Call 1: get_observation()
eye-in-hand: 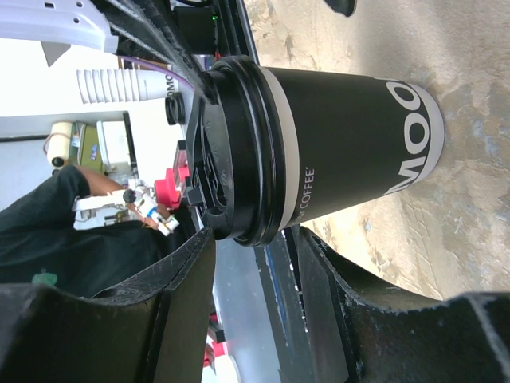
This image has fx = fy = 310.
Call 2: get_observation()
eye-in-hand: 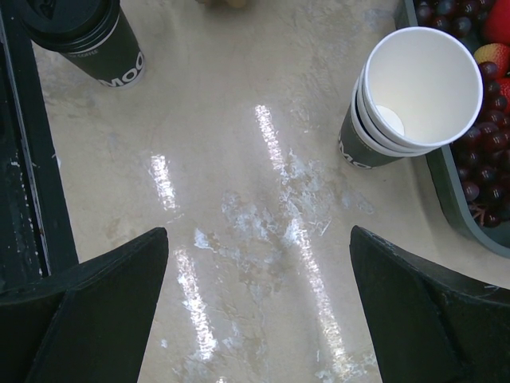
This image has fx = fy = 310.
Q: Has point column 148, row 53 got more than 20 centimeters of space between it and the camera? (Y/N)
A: Y
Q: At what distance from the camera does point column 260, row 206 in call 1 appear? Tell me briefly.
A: I'd estimate 12.1 centimeters.
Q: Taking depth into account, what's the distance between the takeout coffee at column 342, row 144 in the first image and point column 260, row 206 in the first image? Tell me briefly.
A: Straight line: 4.4 centimeters.
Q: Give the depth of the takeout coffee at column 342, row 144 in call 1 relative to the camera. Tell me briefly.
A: It's about 13.1 centimeters away.
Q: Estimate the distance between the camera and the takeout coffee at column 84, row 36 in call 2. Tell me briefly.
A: Around 27.4 centimeters.
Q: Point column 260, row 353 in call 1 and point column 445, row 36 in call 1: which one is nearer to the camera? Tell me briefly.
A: Point column 445, row 36 in call 1 is the nearer one.
